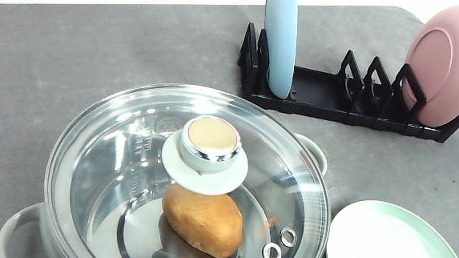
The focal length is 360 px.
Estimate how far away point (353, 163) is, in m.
0.61
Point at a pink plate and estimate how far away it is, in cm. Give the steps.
Location: (445, 64)
Edge pixels: (439, 11), (457, 116)
Size in pixels = sqrt((457 - 439)^2 + (116 - 11)^2) = 107 px
Actual size ≈ 17.8 cm
Distance from the camera = focal length * actual size / size in pixels = 360 * 17.8 / 107 = 59.9 cm
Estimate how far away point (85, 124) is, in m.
0.32
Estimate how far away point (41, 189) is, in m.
0.43
